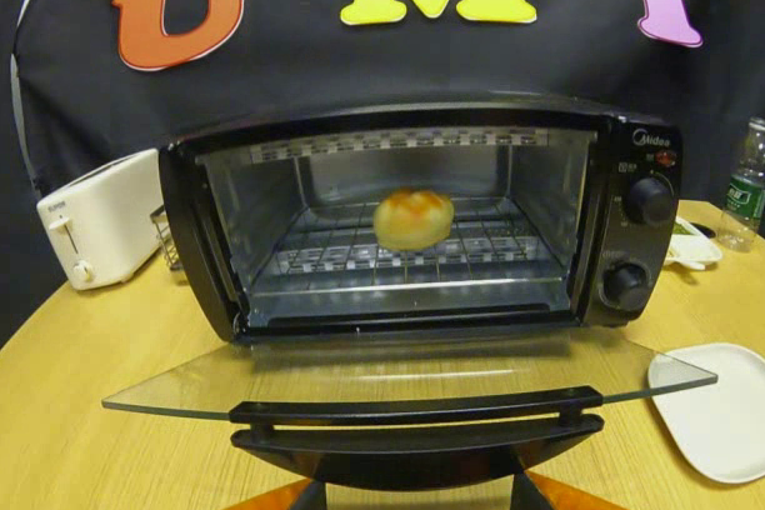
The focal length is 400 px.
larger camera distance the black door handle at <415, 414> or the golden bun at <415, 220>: golden bun
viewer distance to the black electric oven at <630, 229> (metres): 0.220
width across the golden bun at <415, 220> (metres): 0.061
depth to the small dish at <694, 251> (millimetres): 366
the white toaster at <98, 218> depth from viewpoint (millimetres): 338
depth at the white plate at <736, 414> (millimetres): 205
